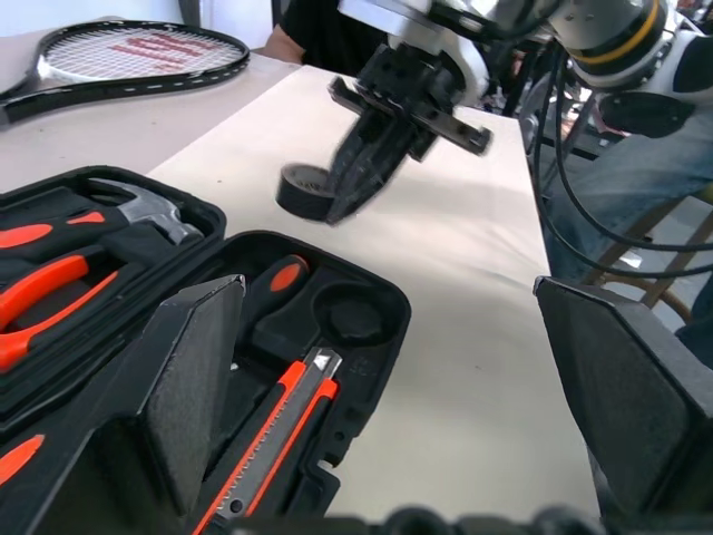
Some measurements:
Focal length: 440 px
- Tell me the distance from the camera to the point at (465, 469).
a: 21.7 cm
b: 12.2 cm
c: 6.8 cm
d: 38.7 cm
- a
- I want to know how far the point at (98, 258) is from the camera.
a: 27.8 cm
b: 45.2 cm
- a
- The point at (680, 429) is how far from the camera?
a: 12.8 cm
b: 1.3 cm
c: 2.8 cm
d: 6.0 cm
- d
